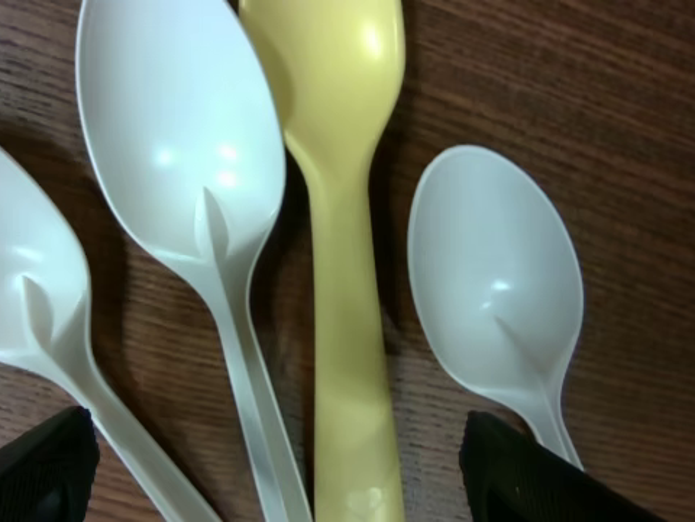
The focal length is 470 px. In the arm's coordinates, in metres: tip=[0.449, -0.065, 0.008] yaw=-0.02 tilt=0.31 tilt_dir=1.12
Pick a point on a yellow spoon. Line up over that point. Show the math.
Yellow spoon: pixel (329, 42)
Spot straight below the gripper: (269, 398)
Offset right in the picture ~ 0.012 m
Offset up in the picture ~ 0.077 m
Picture right, in the arm's axes = (cos(yaw), sin(yaw)) = (cos(-0.02), sin(-0.02)) = (1.000, -0.020)
Picture up, in the arm's axes = (-sin(yaw), cos(yaw)) = (0.020, 1.000)
Move = offset right * picture right + offset up * picture up = 0.012 * (1.000, -0.020) + 0.077 * (0.020, 1.000) = (0.014, 0.077) m
Goal = tip + move = (0.449, -0.065) + (0.014, 0.077) = (0.463, 0.012) m
Distance to move = sqrt(0.014**2 + 0.077**2) = 0.078 m
Lined up before moving (within 0.02 m)? 0.078 >= 0.02, so no
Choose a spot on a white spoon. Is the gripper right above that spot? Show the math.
White spoon: pixel (493, 261)
Spot straight below the gripper: (269, 398)
Offset right in the picture ~ 0.050 m
Offset up in the picture ~ 0.032 m
Picture right, in the arm's axes = (cos(yaw), sin(yaw)) = (cos(-0.02), sin(-0.02)) = (1.000, -0.020)
Picture up, in the arm's axes = (-sin(yaw), cos(yaw)) = (0.020, 1.000)
Move = offset right * picture right + offset up * picture up = 0.050 * (1.000, -0.020) + 0.032 * (0.020, 1.000) = (0.051, 0.031) m
Goal = tip + move = (0.449, -0.065) + (0.051, 0.031) = (0.500, -0.034) m
Distance to move = sqrt(0.051**2 + 0.031**2) = 0.060 m
Lined up (within 0.02 m)? 0.060 >= 0.02, so no
